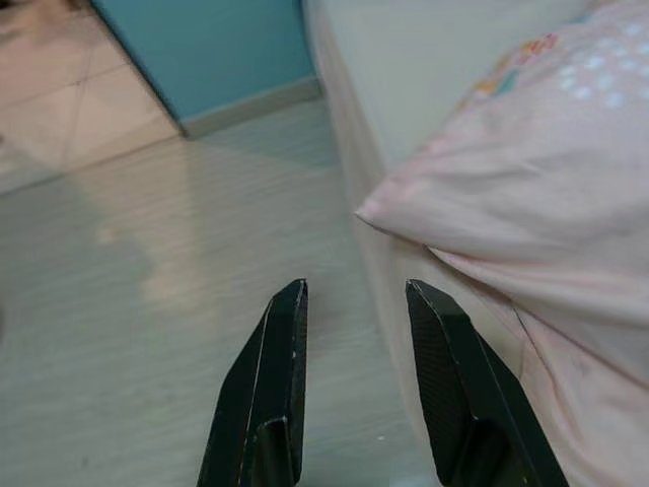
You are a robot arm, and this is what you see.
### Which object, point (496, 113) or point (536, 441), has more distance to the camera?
Point (496, 113).

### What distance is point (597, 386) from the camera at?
Around 27 cm.

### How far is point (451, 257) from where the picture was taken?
Around 27 cm.

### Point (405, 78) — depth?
Around 48 cm.

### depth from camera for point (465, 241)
Around 26 cm.

